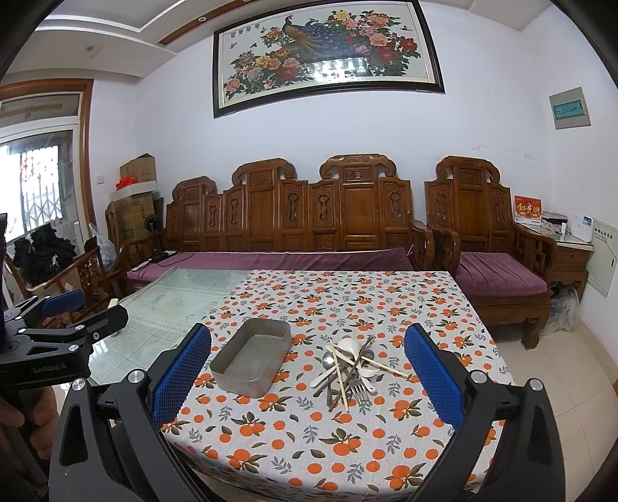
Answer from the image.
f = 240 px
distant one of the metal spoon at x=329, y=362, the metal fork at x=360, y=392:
the metal spoon
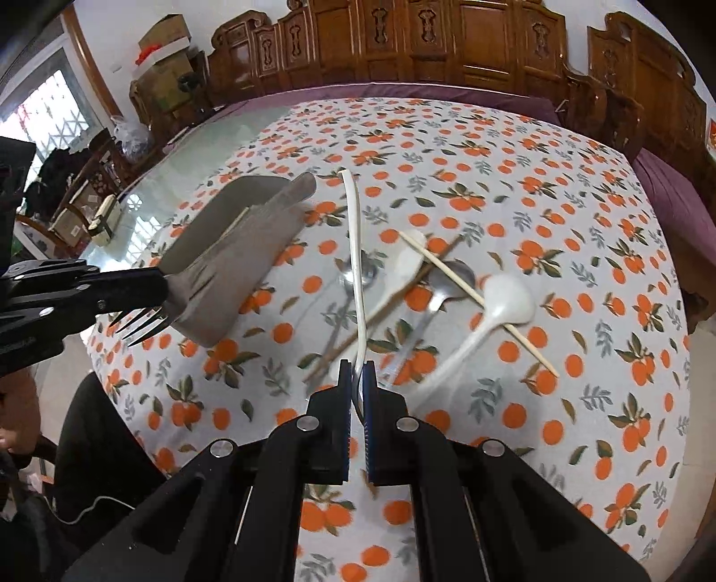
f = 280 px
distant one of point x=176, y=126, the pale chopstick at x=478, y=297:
point x=176, y=126
